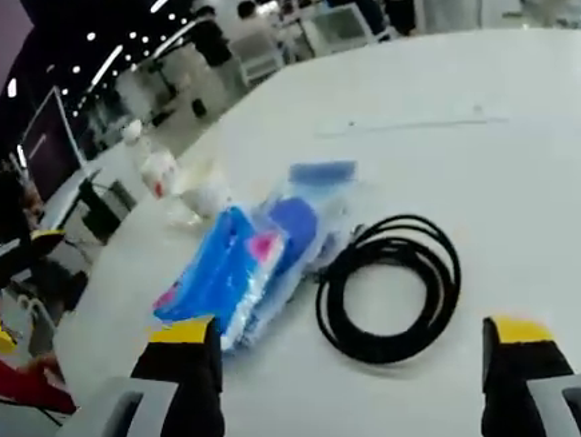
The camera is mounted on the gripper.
Which is nearer to the camera, would you say: point (225, 6) or point (285, 68)?

Point (285, 68).

At what distance from the camera does point (310, 34) appear?

298.0 centimeters.

In terms of distance to the camera, which is greater: point (275, 198) or point (350, 227)?

Point (275, 198).

